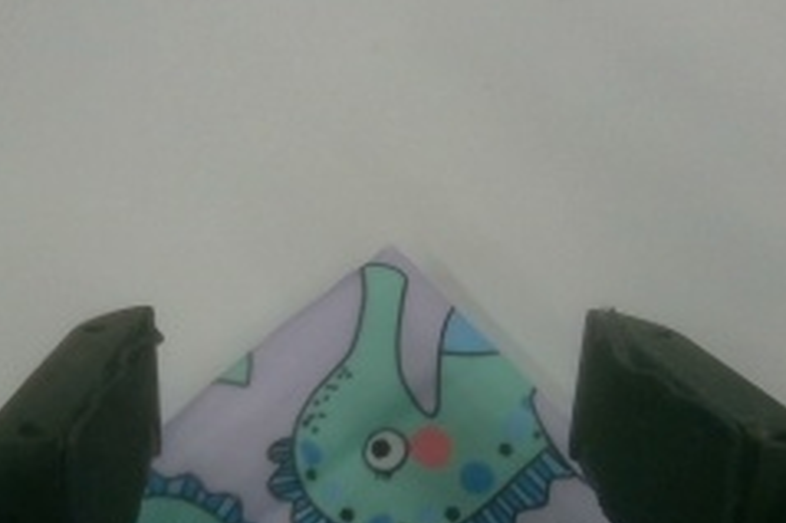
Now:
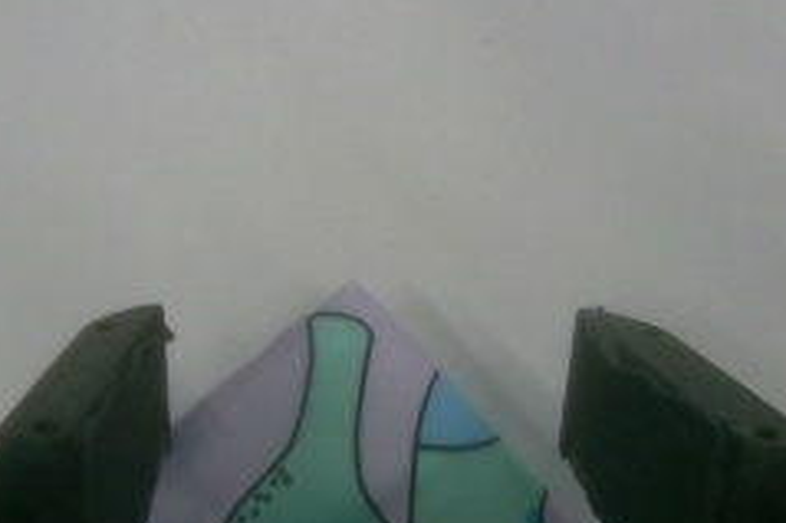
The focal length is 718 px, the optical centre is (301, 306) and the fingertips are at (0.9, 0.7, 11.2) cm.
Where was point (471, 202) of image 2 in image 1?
[479, 200]
